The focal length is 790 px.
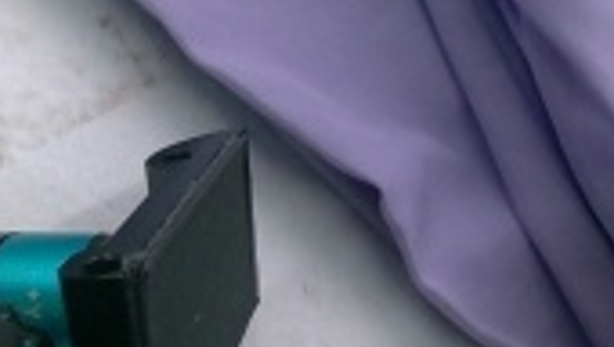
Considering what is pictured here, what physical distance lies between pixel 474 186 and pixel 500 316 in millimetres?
20

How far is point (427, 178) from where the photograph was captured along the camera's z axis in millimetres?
124

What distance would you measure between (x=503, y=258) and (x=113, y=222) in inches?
2.10

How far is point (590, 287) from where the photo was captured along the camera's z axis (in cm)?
10.4

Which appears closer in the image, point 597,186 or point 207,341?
point 207,341

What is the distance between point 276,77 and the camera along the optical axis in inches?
4.87

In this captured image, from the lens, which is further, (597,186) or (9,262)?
(597,186)

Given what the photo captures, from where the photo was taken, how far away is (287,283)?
114mm

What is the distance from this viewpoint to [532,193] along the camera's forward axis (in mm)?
111

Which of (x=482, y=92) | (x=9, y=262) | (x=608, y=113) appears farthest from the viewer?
(x=482, y=92)

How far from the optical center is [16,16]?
12.1 centimetres

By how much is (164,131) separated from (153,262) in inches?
2.18

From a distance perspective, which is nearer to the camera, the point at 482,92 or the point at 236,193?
the point at 236,193

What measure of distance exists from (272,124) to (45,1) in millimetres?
39

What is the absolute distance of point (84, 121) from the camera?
116 mm

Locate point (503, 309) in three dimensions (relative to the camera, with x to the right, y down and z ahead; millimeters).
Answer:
(29, 20, 111)

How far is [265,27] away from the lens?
0.423ft

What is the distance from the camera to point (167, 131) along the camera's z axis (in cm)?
12.0

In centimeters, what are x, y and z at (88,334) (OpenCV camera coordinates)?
(-1.7, 1.3, 6.6)

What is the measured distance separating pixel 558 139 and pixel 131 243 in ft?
0.234

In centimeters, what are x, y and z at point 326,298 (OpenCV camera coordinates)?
(0.3, 1.8, 11.4)

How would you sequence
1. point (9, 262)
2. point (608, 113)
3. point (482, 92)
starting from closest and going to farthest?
1. point (9, 262)
2. point (608, 113)
3. point (482, 92)
